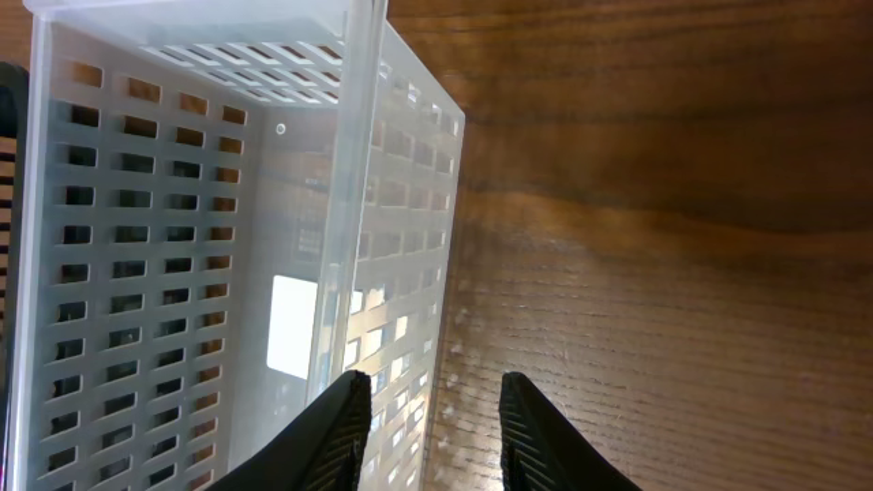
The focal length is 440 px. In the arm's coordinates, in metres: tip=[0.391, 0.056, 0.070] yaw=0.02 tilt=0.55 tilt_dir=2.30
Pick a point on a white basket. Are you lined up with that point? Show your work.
White basket: pixel (238, 209)
Going straight down, the gripper lands at: (512, 330)
Gap right in the picture ≈ -0.134 m
Gap up in the picture ≈ 0.049 m
Picture right, in the arm's axes = (cos(yaw), sin(yaw)) = (cos(0.02), sin(0.02)) = (1.000, 0.020)
Picture up, in the arm's axes = (-sin(yaw), cos(yaw)) = (-0.020, 1.000)
Move = gap right × picture right + gap up × picture up = -0.134 × (1.000, 0.020) + 0.049 × (-0.020, 1.000) = (-0.135, 0.046) m
Goal = tip + move = (0.391, 0.056) + (-0.135, 0.046) = (0.256, 0.102) m
Distance to move = √((-0.135)² + 0.046²) = 0.143 m
Lined up (within 0.02 m)? 0.143 ≥ 0.02, so no
